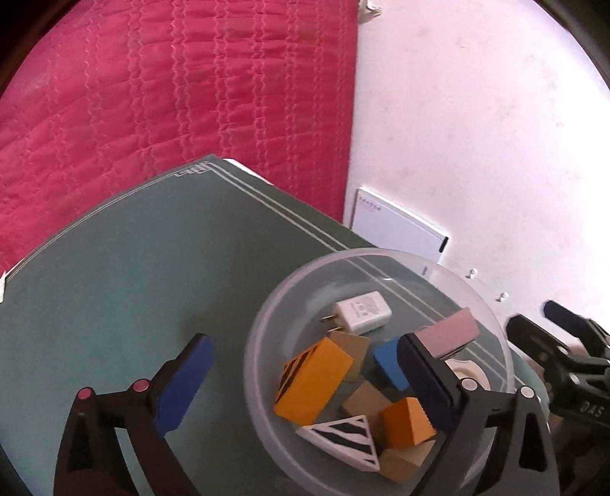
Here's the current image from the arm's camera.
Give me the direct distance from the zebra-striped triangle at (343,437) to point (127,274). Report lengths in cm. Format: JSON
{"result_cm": 28.9}

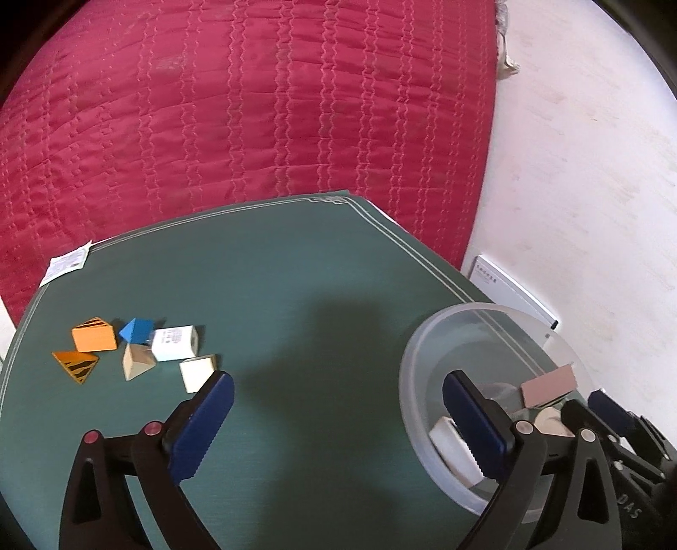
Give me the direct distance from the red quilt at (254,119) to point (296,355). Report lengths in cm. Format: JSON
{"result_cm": 49.1}

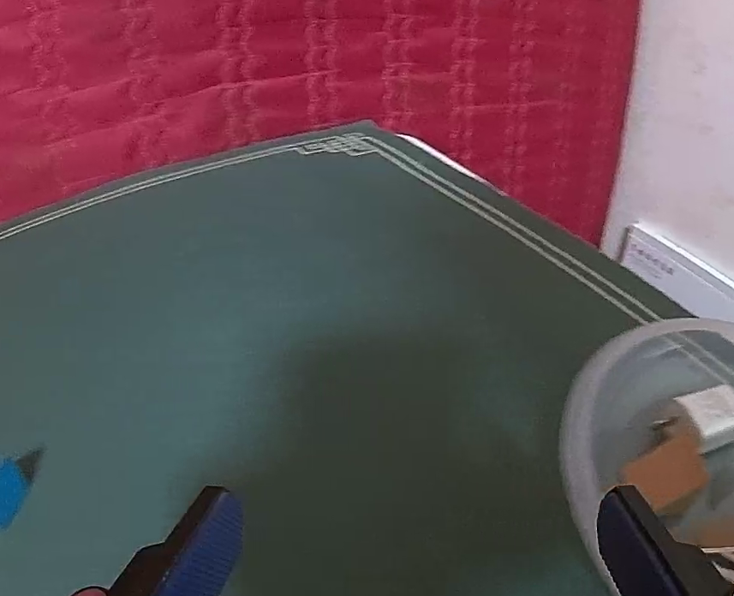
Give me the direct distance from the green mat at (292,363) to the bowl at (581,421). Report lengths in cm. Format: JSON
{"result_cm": 16.0}

